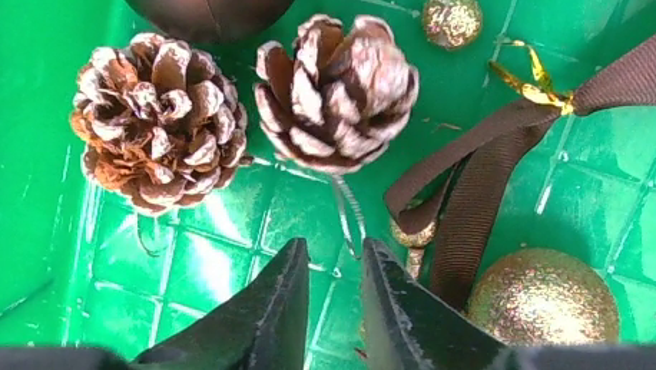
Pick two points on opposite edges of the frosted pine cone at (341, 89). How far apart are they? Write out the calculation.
True span ≈ 3.6 cm
Edges: (266, 133), (402, 54)
Span in the image = √((402 - 266)² + (133 - 54)²) = 157 px
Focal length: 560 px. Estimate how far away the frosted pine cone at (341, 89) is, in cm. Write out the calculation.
Distance = focal length · true span / span in the image = 560 · 3.6 / 157 = 12.8 cm
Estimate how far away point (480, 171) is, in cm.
14.9
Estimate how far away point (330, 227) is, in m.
0.17
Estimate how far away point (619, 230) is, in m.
0.16
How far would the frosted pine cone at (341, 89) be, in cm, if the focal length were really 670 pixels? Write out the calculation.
Distance = focal length · true span / span in the image = 670 · 3.6 / 157 = 15.4 cm
